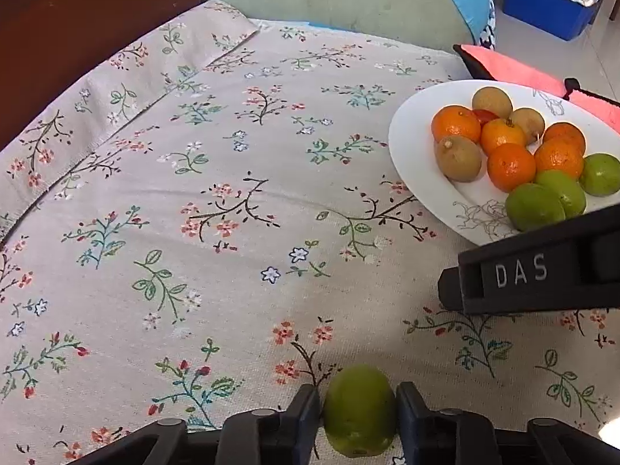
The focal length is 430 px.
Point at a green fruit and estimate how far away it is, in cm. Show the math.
Pixel: (360, 408)
Opposite edges: (356, 364), (363, 457)
Span in the image = sqrt((363 - 356)**2 + (457 - 364)**2) = 93 px
True span ~ 3.2 cm
Distance = focal length * true span / span in the image = 430 * 3.2 / 93 = 14.8 cm
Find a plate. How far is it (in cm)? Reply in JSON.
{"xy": [418, 140], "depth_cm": 26.3}
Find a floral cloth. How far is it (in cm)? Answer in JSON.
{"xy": [159, 215], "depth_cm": 22.1}
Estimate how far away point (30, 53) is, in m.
0.202
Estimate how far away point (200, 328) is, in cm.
18.5
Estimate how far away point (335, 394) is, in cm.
14.1
